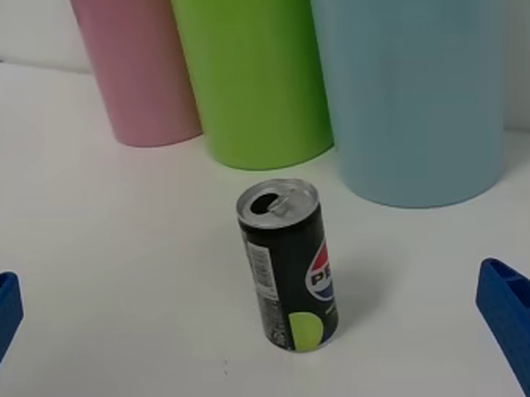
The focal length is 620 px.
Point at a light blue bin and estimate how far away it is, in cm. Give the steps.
Position in the image: (410, 33)
Opposite edges: (322, 56), (502, 56)
Size in pixels = 502 − 322 = 180 px
Actual size ≈ 14.1 cm
Distance = focal length × actual size ÷ size in pixels = 620 × 14.1 ÷ 180 = 48.6 cm
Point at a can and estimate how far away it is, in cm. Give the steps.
Position in the image: (283, 233)
Opposite edges: (271, 179), (311, 349)
Size in pixels = √((311 − 271)² + (349 − 179)²) = 175 px
Actual size ≈ 11.3 cm
Distance = focal length × actual size ÷ size in pixels = 620 × 11.3 ÷ 175 = 40.0 cm
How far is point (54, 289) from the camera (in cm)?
50.9
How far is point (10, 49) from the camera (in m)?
1.088
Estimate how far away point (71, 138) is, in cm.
78.1
